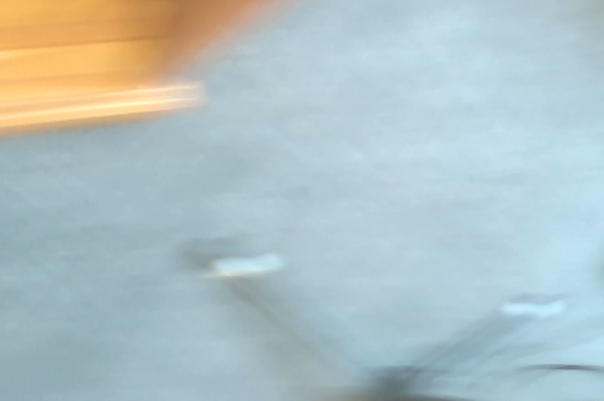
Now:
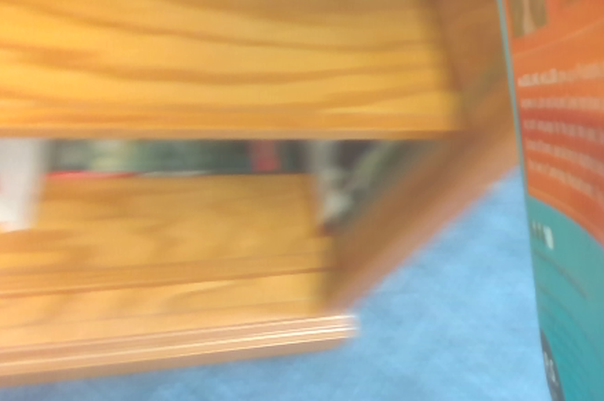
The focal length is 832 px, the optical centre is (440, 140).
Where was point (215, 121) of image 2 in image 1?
out of view
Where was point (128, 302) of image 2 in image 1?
out of view
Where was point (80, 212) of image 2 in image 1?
out of view
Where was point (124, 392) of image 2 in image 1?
out of view
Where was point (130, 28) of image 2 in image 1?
out of view
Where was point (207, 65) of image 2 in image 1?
out of view
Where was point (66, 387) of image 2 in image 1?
out of view
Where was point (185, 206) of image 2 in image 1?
out of view
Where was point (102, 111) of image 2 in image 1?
out of view
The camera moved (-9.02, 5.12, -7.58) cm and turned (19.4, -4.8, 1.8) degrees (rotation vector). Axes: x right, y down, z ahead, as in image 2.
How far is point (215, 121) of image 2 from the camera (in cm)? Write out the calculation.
In image 1: out of view, so can't triangulate
Estimated depth ≈ 63.5 cm
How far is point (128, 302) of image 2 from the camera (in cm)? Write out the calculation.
In image 1: out of view, so can't triangulate
Estimated depth ≈ 92.6 cm
